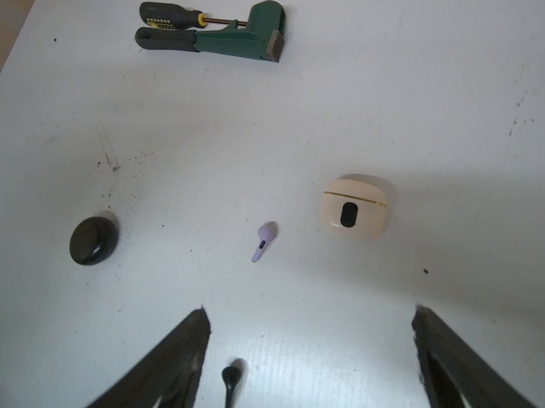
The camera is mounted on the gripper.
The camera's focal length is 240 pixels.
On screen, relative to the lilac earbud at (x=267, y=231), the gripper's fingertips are lower.
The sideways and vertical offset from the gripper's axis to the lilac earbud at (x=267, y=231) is 3.9 centimetres left and 4.7 centimetres down.
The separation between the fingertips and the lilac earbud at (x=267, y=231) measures 13.5 centimetres.
